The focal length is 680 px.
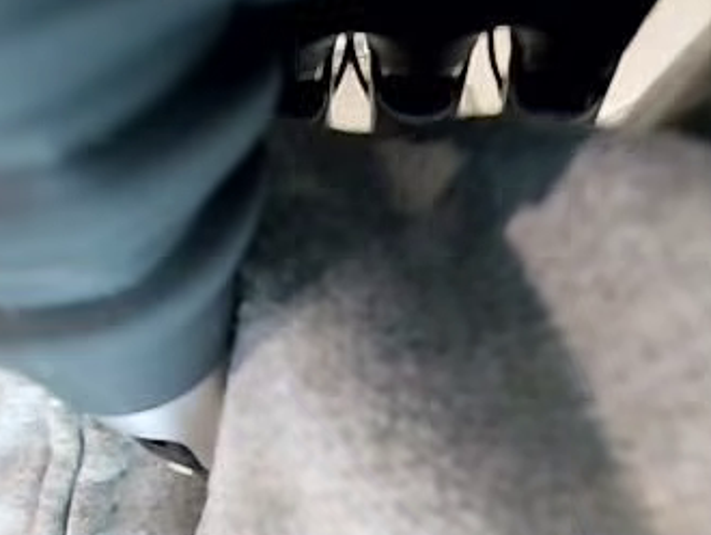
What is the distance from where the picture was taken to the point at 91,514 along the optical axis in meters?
0.093

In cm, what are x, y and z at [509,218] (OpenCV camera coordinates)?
(1.4, -0.4, 6.7)

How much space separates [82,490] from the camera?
9.3cm

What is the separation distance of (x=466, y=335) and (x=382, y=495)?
0.017 meters

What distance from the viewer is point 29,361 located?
0.199 ft

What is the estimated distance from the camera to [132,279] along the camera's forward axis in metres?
0.059

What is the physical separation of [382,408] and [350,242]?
19mm

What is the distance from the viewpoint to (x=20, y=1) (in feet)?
0.132

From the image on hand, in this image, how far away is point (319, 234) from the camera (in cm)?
7.4

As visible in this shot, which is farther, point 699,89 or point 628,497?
point 699,89

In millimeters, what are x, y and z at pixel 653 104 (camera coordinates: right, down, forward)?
(39, -21, 103)

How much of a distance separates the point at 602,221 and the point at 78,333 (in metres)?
0.047

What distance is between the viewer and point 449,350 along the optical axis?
2.48 inches

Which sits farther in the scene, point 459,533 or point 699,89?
point 699,89

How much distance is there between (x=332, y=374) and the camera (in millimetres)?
65

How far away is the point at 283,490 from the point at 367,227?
2.8cm

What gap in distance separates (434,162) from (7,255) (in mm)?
43

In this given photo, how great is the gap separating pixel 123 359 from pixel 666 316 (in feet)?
0.156

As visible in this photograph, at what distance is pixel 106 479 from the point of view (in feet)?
0.312

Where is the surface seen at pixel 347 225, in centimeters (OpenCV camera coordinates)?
(-0.1, -0.4, 7.4)
